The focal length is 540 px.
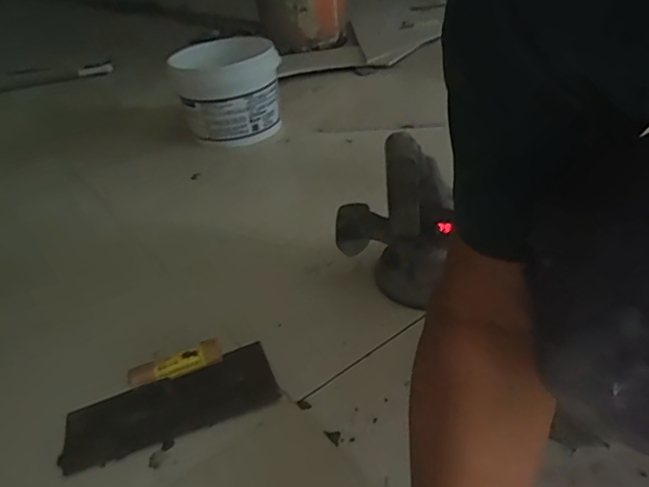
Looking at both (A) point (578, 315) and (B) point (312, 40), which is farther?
(B) point (312, 40)

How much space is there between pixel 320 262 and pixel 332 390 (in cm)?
23.9

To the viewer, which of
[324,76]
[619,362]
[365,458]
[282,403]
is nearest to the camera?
[619,362]

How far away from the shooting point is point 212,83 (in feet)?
3.943

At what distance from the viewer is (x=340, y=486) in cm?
50.3

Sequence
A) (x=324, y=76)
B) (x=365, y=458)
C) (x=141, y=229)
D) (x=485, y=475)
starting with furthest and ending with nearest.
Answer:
(x=324, y=76) > (x=141, y=229) > (x=365, y=458) > (x=485, y=475)

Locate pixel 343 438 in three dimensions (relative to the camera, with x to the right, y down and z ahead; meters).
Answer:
(0.019, 0.196, 0.548)

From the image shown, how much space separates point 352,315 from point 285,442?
8.72 inches

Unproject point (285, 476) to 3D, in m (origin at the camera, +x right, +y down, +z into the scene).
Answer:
(-0.037, 0.220, 0.516)

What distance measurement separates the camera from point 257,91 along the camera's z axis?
3.968 feet

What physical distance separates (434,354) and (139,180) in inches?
35.86

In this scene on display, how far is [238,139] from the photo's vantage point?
125.1 cm

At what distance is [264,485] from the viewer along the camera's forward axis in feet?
1.669

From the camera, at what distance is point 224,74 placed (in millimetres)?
1193

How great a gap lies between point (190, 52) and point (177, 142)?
22.8 cm

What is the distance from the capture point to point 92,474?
0.548 meters

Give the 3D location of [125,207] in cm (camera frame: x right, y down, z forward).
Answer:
(-39.7, -7.1, 108.6)

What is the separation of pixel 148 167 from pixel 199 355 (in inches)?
27.43

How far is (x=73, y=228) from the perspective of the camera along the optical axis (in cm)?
107.2

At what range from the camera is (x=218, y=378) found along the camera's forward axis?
2.047 ft

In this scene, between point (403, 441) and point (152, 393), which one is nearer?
point (403, 441)

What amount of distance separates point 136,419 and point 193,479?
4.23 inches

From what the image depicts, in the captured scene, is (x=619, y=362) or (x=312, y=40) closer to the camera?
(x=619, y=362)
